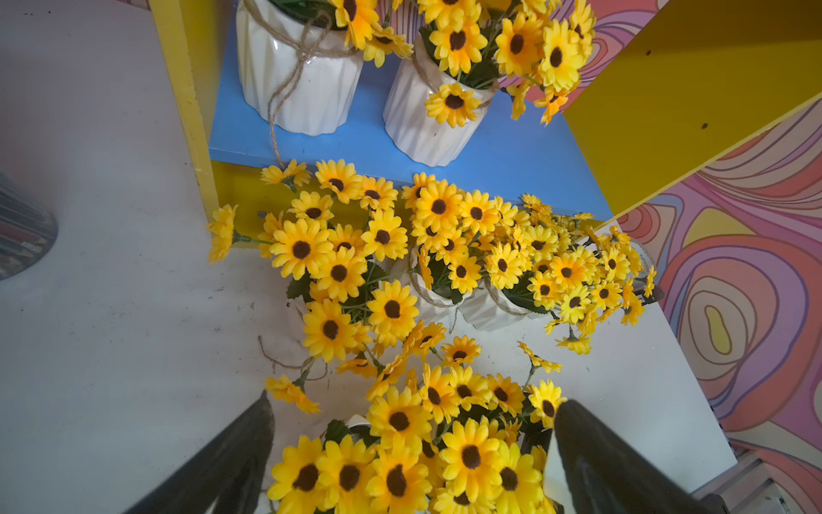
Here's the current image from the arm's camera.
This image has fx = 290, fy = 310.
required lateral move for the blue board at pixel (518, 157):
right
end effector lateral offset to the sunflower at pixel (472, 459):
right: 3.6 cm
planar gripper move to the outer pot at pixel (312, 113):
left: 7.9 cm / up: 7.8 cm
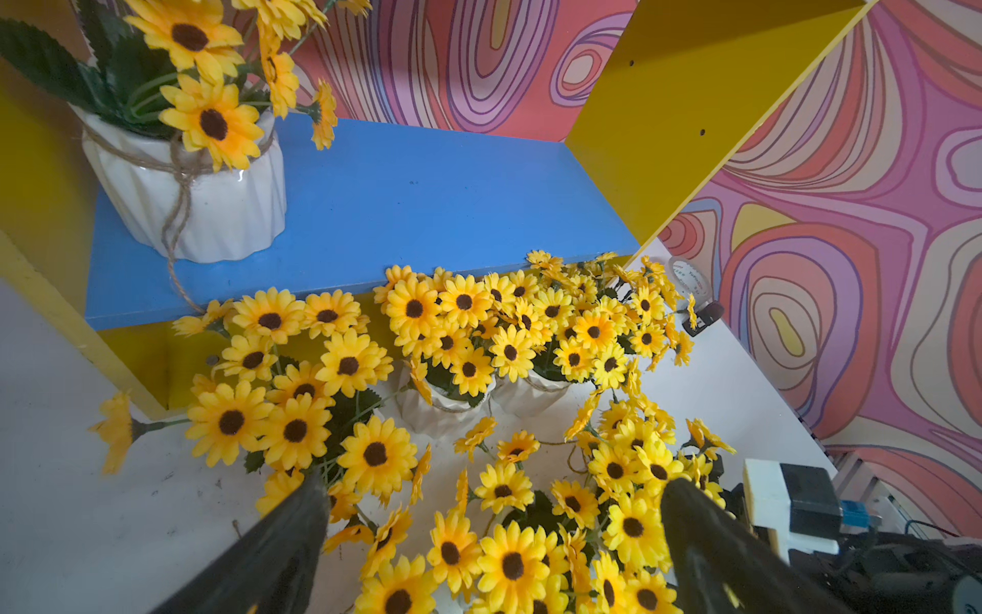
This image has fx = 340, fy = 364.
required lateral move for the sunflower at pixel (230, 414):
left
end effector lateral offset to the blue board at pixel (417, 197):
left: 7.3 cm
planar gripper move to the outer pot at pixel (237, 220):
left: 15.7 cm / up: 3.5 cm
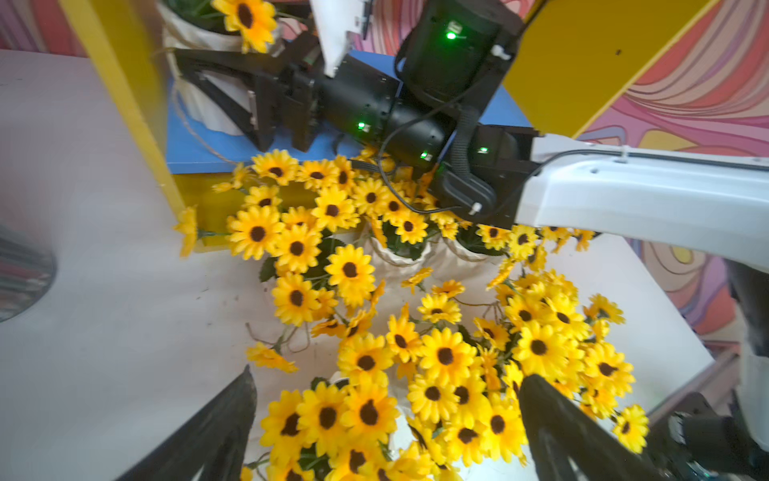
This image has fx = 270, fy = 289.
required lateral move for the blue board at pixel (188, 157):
left
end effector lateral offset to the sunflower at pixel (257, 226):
left: 9.4 cm
